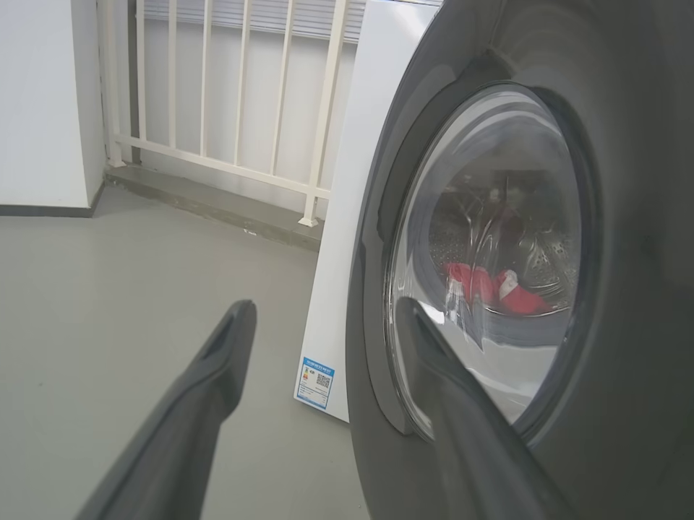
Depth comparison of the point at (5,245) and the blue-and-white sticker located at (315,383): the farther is the point at (5,245).
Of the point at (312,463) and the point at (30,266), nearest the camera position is the point at (312,463).
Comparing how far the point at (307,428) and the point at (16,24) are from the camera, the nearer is the point at (307,428).
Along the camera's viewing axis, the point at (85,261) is 988 mm out.
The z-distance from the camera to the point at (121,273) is 970 mm.
